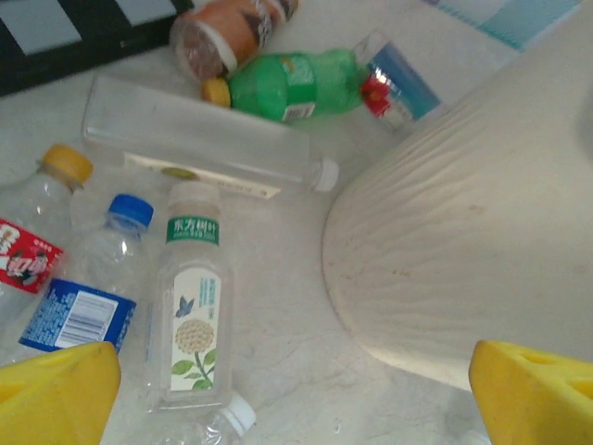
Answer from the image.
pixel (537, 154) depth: 15 cm.
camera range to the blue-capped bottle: 22 cm.
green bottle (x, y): (292, 85)
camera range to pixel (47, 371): 7 cm.
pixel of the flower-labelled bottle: (193, 324)
